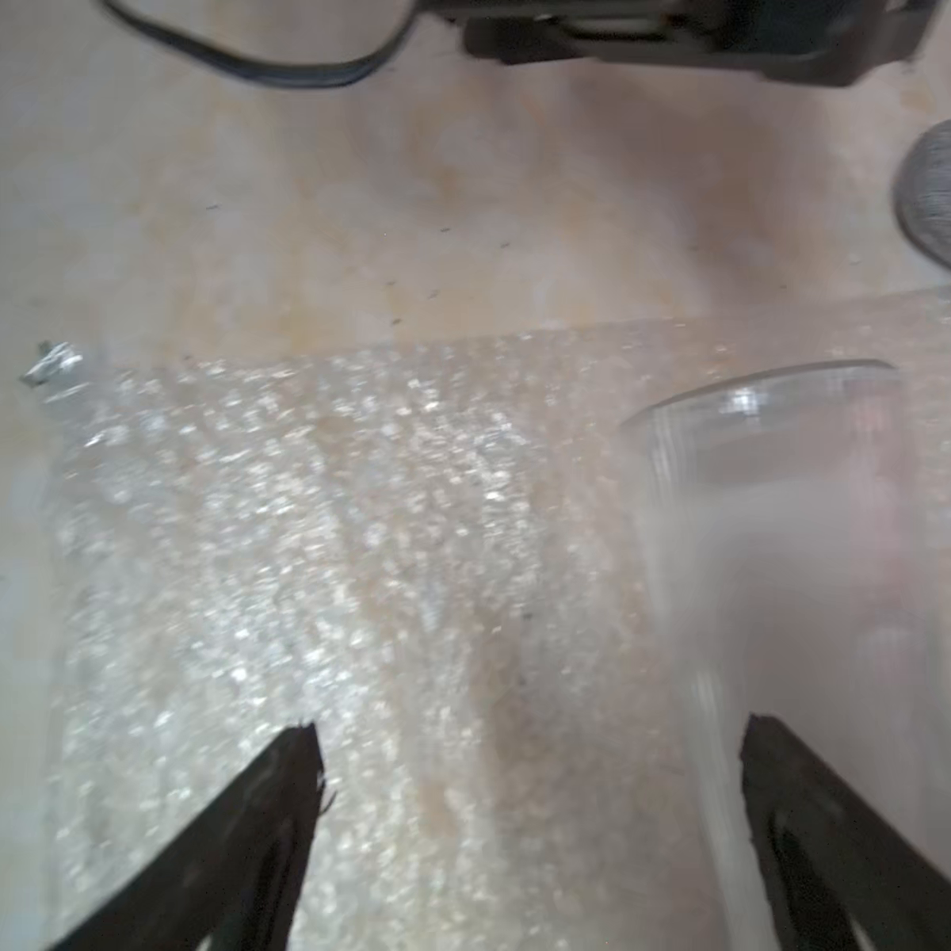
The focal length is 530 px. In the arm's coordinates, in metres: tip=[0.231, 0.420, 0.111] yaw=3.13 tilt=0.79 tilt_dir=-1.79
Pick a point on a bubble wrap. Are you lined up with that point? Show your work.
Bubble wrap: pixel (336, 536)
Spot straight below the gripper: (472, 712)
Gap right in the image ≈ -0.051 m
Gap up in the image ≈ 0.054 m
Image right, in the arm's axes = (cos(yaw), sin(yaw)) = (cos(3.13), sin(3.13)) = (-1.000, 0.012)
Image up, in the arm's axes = (-sin(yaw), cos(yaw)) = (-0.012, -1.000)
Move = gap right · image right + gap up · image up = -0.051 · (-1.000, 0.012) + 0.054 · (-0.012, -1.000) = (0.050, -0.055) m
Goal = tip + move = (0.231, 0.420) + (0.050, -0.055) = (0.281, 0.365) m
Distance to move = √(0.050² + (-0.055)²) = 0.074 m
Lined up (within 0.02 m)? 0.074 ≥ 0.02, so no
